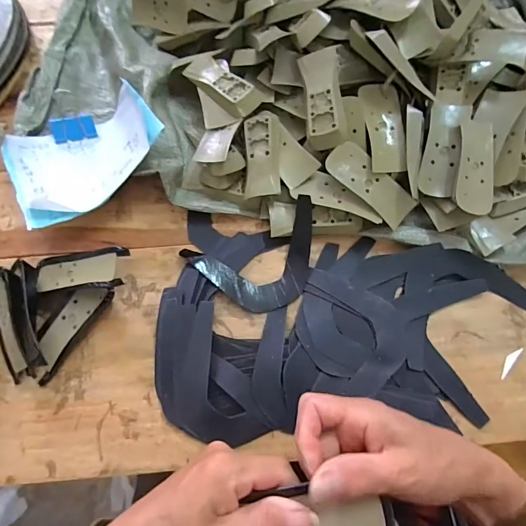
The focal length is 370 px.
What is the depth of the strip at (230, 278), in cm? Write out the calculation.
Opposite edges: (181, 256), (310, 198)
Physical span ≈ 15.6 cm
Apparent span = √((310 − 181)² + (256 − 198)²) = 141 px
Depth = focal length × physical span / apparent span = 370 × 15.6 / 141 = 40.9 cm
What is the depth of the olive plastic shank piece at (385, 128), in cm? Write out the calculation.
Opposite edges: (376, 84), (393, 172)
Physical span ≈ 10.1 cm
Apparent span = √((393 − 376)² + (172 − 84)²) = 90 px
Depth = focal length × physical span / apparent span = 370 × 10.1 / 90 = 41.5 cm
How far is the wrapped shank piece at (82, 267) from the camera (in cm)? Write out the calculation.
Opposite edges: (37, 270), (129, 255)
Physical span ≈ 10.2 cm
Apparent span = √((129 − 37)² + (270 − 255)²) = 93 px
Depth = focal length × physical span / apparent span = 370 × 10.2 / 93 = 40.6 cm
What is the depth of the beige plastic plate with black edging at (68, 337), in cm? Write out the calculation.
Opposite edges: (112, 289), (39, 384)
Physical span ≈ 12.8 cm
Apparent span = √((112 − 39)² + (384 − 289)²) = 120 px
Depth = focal length × physical span / apparent span = 370 × 12.8 / 120 = 39.5 cm
